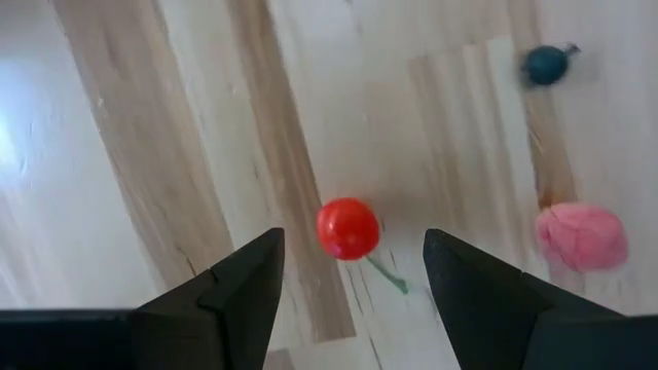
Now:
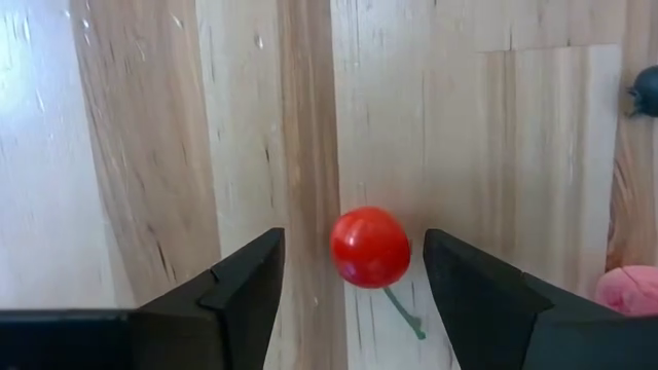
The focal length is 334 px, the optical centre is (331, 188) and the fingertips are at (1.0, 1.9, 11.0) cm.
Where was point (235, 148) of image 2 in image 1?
[231, 174]
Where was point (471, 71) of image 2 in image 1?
[399, 76]
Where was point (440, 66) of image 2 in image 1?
[375, 75]
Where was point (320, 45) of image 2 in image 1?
[279, 81]
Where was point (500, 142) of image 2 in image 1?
[435, 128]
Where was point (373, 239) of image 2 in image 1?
[349, 221]
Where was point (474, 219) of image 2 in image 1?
[429, 194]
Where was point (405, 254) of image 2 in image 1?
[376, 228]
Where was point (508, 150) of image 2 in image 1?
[443, 133]
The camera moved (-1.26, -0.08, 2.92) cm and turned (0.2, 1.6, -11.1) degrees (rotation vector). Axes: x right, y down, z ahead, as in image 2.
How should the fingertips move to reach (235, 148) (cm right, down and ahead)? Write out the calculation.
Match in image 1: (231, 174)
Lens distortion: small
Corrected for the turn = (231, 174) rotated by (-0.2, -1.6, 11.1) degrees = (225, 155)
Parallax in x = 225 - 235 = -10 px
Pixels from centre = 225 - 331 = -106 px
Depth = (focal length * move right - pixels from centre * move ahead) / parallax = (334 * (-1.26) - (-106) * 2.92) / (-10) = (-420.84 - (-309.52)) / (-10) = -111.32 / (-10) = 11.1 cm
Right of the camera = (x - centre x) * depth / focal length = (235 - 331) * 11.1 / 334 = -3.2 cm
Down from the camera = (y - centre y) * depth / focal length = (148 - 188) * 11.1 / 334 = -1.3 cm
Offset = (right, down, depth) - fingertips = (-3.2, -1.3, 11.1) - (1.0, 1.9, 11.0) = (-4.2, -3.2, 0.1) cm
If I closed now, would that point be between the fingertips? no
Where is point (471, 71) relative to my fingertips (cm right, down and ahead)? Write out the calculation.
Match in image 1: (399, 76)
Lens distortion: small
Corrected for the turn = (399, 76) rotated by (-0.2, -1.6, 11.1) degrees = (409, 92)
Parallax in x = 409 - 471 = -62 px
Pixels from centre = 409 - 331 = 78 px
Depth = (focal length * move right - pixels from centre * move ahead) / parallax = (334 * (-1.26) - 78 * 2.92) / (-62) = (-420.84 - 227.76) / (-62) = -648.6 / (-62) = 10.5 cm
Right of the camera = (x - centre x) * depth / focal length = (471 - 331) * 10.5 / 334 = 4.4 cm
Down from the camera = (y - centre y) * depth / focal length = (71 - 188) * 10.5 / 334 = -3.7 cm
Offset = (right, down, depth) - fingertips = (4.4, -3.7, 10.5) - (1.0, 1.9, 11.0) = (3.4, -5.6, -0.5) cm
If I closed now, would that point be between the fingertips? no
